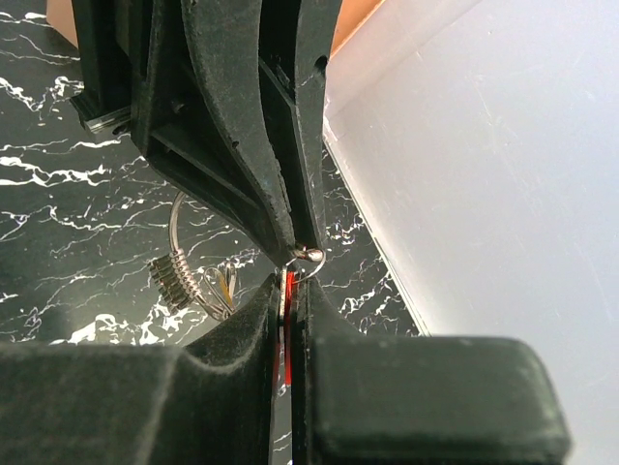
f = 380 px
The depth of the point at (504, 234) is 24.9 inches.
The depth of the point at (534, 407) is 1.4 inches.
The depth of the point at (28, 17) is 20.0 inches.
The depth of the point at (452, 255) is 27.7 inches.
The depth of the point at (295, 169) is 5.6 inches.
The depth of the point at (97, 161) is 19.6 inches.
